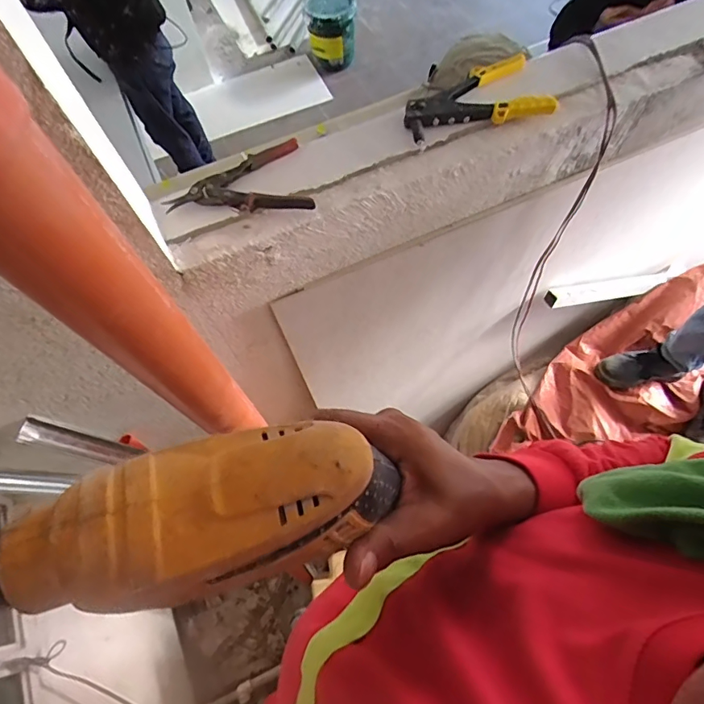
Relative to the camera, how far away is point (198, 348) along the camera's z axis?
687 mm

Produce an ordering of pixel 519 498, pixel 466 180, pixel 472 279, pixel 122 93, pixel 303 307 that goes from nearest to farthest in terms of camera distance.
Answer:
pixel 519 498 < pixel 466 180 < pixel 303 307 < pixel 472 279 < pixel 122 93

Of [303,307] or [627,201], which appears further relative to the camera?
[627,201]

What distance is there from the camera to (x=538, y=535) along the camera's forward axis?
0.263 meters

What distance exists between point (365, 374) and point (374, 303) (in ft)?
0.904

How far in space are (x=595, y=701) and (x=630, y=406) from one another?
4.504ft

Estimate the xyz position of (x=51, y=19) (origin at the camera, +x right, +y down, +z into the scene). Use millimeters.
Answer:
(-1064, -1176, 1649)

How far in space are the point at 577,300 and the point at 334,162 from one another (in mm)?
897

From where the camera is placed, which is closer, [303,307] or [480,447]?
[303,307]

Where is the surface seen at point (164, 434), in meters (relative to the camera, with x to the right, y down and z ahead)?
(-0.433, 0.191, 1.079)

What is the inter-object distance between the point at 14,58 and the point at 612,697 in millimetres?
576

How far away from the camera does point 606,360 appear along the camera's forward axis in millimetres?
1378

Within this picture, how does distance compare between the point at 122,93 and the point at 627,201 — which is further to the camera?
the point at 122,93

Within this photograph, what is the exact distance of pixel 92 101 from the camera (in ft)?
5.983

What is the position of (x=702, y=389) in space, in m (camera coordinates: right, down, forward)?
(1.020, 0.109, 1.356)

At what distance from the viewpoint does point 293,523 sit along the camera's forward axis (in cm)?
19.1

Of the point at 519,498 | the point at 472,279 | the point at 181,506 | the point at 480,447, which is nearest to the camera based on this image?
the point at 181,506

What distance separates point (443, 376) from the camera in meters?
1.418

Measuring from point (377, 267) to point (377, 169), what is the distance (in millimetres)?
200

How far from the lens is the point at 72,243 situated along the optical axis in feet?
1.363

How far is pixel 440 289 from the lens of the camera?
41.37 inches

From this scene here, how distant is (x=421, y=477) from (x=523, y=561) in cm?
6.9

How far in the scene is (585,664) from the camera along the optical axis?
0.176 m
